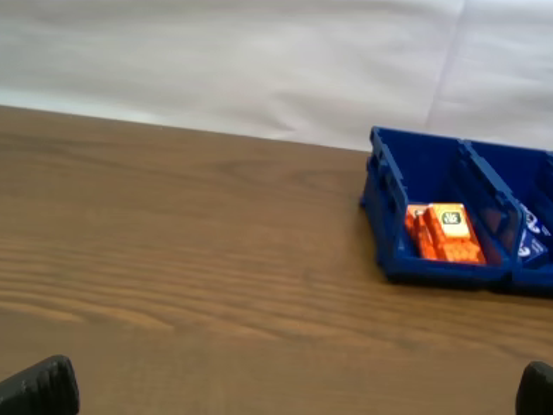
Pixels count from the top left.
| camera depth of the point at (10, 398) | 8 centimetres |
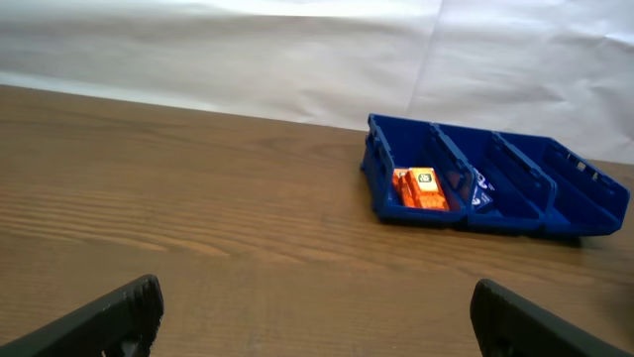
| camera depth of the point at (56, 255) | 29 centimetres |
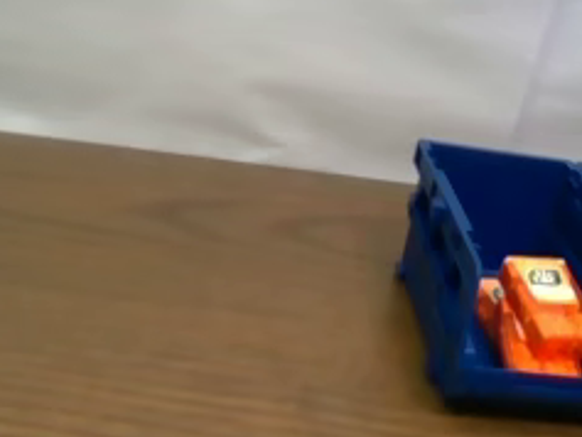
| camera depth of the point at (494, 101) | 60 centimetres |
